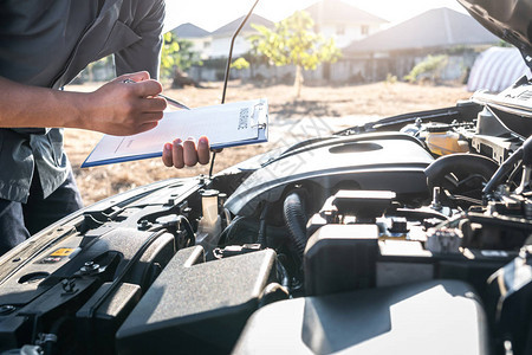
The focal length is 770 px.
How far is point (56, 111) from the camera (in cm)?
116.2
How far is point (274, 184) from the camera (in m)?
1.208
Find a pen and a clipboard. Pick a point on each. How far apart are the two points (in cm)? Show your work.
Pen: pixel (164, 97), depth ≈ 120.5 cm
Clipboard: pixel (186, 127), depth ≈ 120.7 cm
Offset across the image ≈ 5.7 cm
Depth offset = 120.7 − 120.5 = 0.2 cm
Distance = √(offset across the image² + depth offset²) = √(5.7² + 0.2²) = 5.7 cm
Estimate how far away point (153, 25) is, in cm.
135.0
